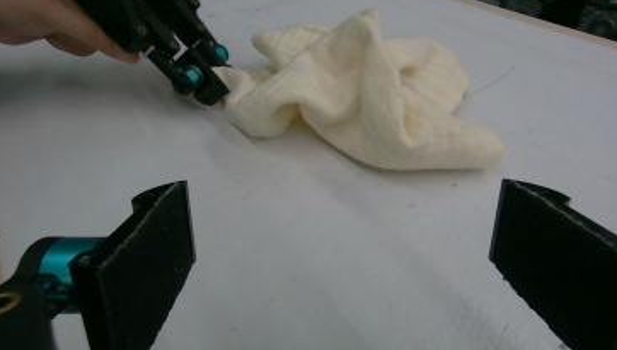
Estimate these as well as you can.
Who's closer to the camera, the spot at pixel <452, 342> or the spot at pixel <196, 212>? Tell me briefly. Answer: The spot at pixel <452, 342> sits closer.
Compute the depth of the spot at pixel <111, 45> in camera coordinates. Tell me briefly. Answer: Approximately 25.3 cm.
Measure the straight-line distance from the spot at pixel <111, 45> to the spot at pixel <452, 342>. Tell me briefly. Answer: About 27.1 cm, straight-line.
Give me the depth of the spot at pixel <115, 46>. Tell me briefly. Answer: It's 25.4 cm away.
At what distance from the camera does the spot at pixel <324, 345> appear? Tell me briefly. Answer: Roughly 15.0 cm from the viewpoint.
